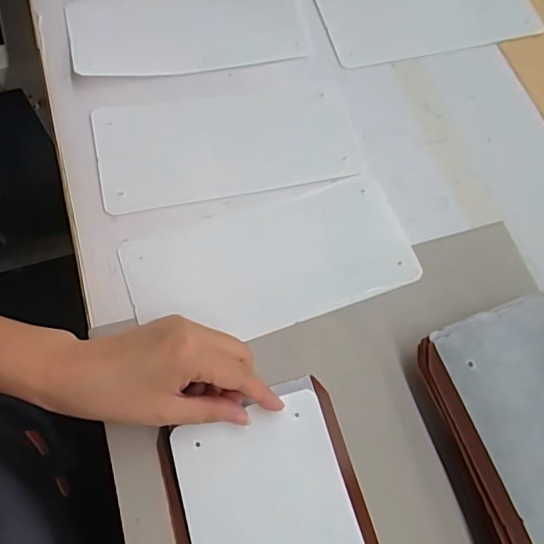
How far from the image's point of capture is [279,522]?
13.11 inches

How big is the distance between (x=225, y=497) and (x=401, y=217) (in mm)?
270

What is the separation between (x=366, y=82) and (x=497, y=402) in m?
0.326

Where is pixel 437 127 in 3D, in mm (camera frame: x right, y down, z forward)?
(163, -141, 477)

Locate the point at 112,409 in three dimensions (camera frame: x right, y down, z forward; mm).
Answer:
(-102, 88, 310)

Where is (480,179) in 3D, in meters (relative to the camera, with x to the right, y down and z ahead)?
(0.195, -0.086, 0.455)

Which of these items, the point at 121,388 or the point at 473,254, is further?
the point at 473,254

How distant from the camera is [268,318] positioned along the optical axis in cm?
38.7

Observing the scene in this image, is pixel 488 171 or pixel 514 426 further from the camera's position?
pixel 488 171

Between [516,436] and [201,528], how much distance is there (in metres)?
0.224

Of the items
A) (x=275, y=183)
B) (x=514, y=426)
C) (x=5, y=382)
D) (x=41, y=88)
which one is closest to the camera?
(x=5, y=382)

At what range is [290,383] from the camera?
37.2 centimetres

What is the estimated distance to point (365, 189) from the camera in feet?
1.451

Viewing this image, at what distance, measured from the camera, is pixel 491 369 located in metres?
0.351

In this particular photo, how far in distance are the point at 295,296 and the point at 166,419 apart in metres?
0.140

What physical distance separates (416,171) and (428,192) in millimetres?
23

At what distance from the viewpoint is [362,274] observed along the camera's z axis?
0.409 metres

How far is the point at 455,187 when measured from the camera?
0.451m

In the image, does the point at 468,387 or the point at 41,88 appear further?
the point at 41,88

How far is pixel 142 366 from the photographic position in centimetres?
30.6

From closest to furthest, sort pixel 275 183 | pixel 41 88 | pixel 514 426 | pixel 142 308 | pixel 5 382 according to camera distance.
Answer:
pixel 5 382, pixel 514 426, pixel 142 308, pixel 275 183, pixel 41 88

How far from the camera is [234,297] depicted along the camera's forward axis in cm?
39.3

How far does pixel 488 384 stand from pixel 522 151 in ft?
0.826
